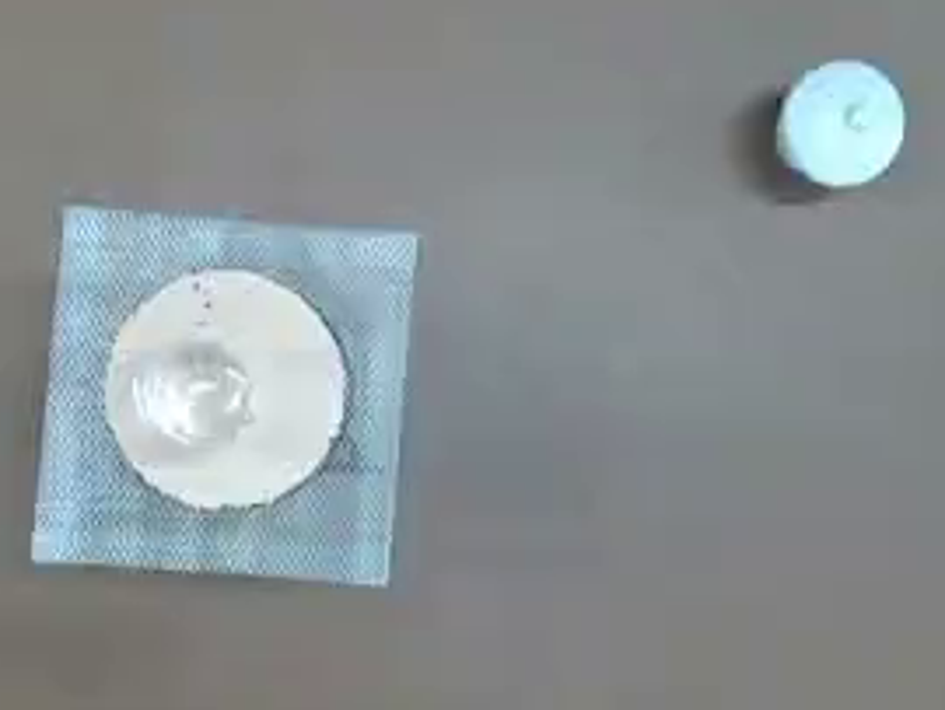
Input: What width must the gripper clear to close on the white cap at (845, 110)?
Output: About 2.1 inches, judging by the image.
Input: Need depth of the white cap at (845, 110) from the camera.
Output: That's 22.0 inches.
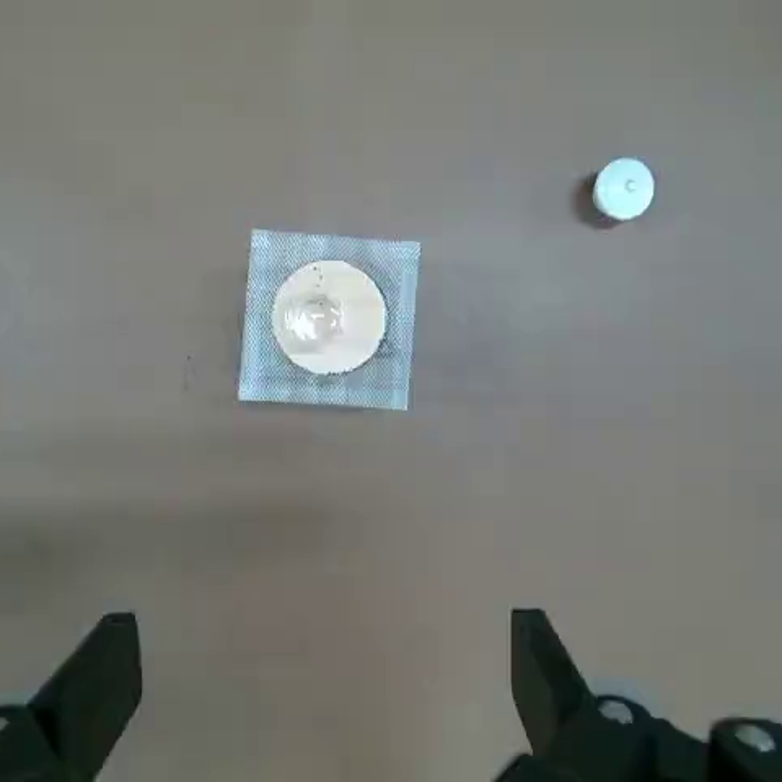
Input: Need depth of the white cap at (626, 186) from the camera.
Output: That's 21.4 inches.
